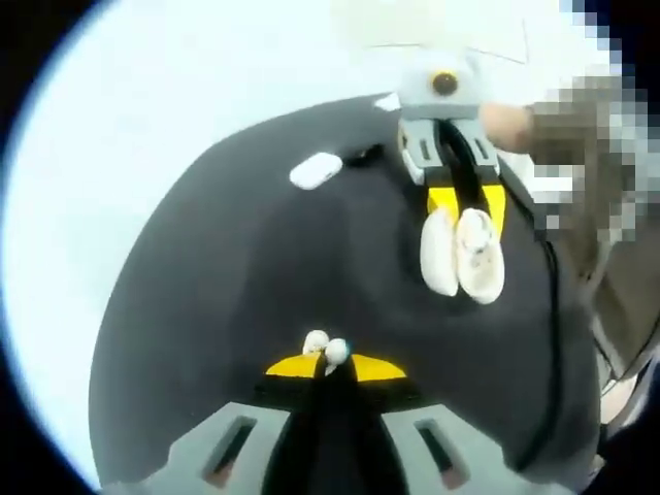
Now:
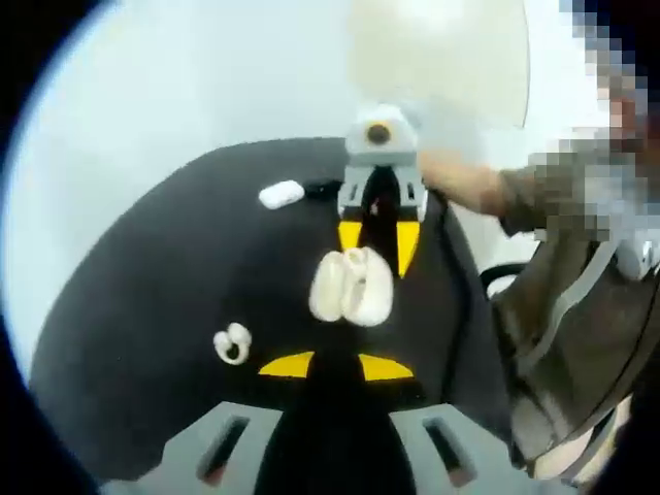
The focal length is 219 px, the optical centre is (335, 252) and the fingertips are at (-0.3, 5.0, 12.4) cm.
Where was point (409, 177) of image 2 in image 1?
[474, 133]
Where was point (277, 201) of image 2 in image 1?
[314, 179]
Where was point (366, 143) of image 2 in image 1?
[430, 95]
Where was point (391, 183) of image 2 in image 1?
[456, 139]
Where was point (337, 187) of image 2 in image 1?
[383, 149]
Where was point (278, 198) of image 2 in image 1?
[314, 175]
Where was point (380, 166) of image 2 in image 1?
[440, 120]
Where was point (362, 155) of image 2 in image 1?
[424, 107]
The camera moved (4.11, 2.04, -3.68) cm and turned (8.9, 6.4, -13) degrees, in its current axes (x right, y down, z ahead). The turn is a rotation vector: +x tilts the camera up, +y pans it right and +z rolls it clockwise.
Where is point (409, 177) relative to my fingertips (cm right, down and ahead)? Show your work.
Same point in image 1: (474, 133)
Lens distortion: too large to triangulate
Estimated depth: about 21.1 cm
Right of the camera: about 7.8 cm
Down from the camera: about -7.8 cm
Offset = (right, down, depth) - fingertips = (7.8, -7.8, 21.1) - (-0.3, 5.0, 12.4) = (8.1, -12.8, 8.7) cm
Between the fingers? no
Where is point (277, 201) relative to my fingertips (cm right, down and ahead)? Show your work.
Same point in image 1: (314, 179)
Lens distortion: too large to triangulate
Estimated depth: about 27.2 cm
Right of the camera: about -7.5 cm
Down from the camera: about -6.6 cm
Offset = (right, down, depth) - fingertips = (-7.5, -6.6, 27.2) - (-0.3, 5.0, 12.4) = (-7.2, -11.6, 14.8) cm
Between the fingers? no
